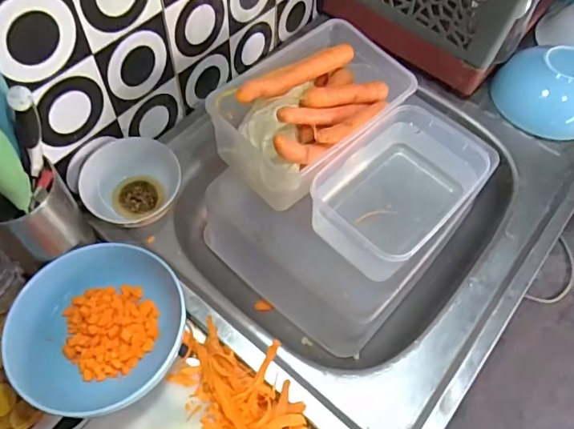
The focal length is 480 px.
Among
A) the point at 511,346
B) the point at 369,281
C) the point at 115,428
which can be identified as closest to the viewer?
the point at 115,428

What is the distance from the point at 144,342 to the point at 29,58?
306 mm

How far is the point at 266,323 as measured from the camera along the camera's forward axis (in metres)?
0.664

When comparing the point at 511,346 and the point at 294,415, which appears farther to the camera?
the point at 511,346

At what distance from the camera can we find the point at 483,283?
0.601 metres

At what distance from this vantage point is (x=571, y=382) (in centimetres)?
130.4

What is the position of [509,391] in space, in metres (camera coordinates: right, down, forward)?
(0.604, 0.482, 1.302)

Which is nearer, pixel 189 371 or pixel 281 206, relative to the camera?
pixel 189 371

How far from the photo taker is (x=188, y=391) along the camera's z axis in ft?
1.693

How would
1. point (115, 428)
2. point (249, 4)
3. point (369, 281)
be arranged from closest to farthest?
1. point (115, 428)
2. point (369, 281)
3. point (249, 4)

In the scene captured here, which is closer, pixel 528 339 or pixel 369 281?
pixel 369 281

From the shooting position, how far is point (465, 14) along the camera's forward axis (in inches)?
25.00

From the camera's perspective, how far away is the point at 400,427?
1.684 ft

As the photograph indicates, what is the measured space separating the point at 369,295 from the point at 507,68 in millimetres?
429

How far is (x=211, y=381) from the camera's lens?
0.517 m

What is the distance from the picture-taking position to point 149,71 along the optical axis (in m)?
0.577

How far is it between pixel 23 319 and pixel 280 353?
0.879ft

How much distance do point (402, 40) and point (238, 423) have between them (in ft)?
1.915

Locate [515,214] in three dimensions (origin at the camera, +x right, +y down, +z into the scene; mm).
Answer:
(312, 1, 654)

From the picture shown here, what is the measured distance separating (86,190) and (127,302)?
0.141 m

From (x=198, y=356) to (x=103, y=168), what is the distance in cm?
25.5

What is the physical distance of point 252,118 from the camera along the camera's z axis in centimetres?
58.2

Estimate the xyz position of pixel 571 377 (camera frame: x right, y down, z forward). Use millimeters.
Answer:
(777, 445, 1307)
